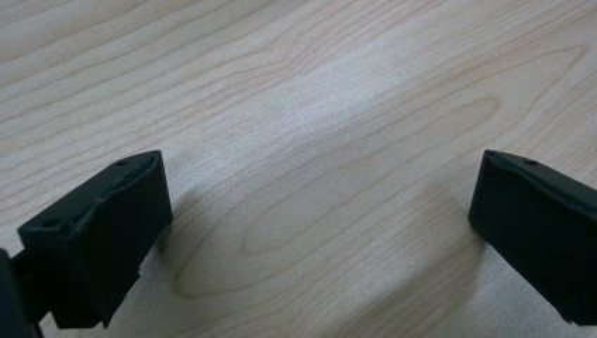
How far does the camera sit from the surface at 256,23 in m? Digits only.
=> 0.127
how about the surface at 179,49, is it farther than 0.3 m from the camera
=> no
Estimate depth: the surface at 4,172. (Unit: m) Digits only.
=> 0.101
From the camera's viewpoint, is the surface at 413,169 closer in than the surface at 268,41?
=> yes
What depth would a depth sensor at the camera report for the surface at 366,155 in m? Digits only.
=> 0.105
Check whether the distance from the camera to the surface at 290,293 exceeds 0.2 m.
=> no
